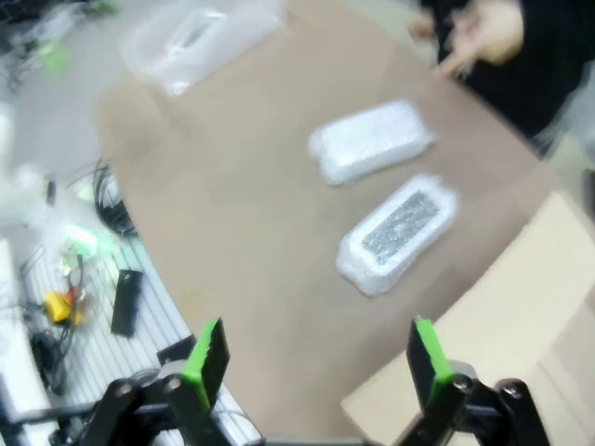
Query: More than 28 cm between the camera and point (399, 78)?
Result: Yes
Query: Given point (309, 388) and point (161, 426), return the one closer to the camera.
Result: That's point (161, 426).
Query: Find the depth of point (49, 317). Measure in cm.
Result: Around 63.5 cm.
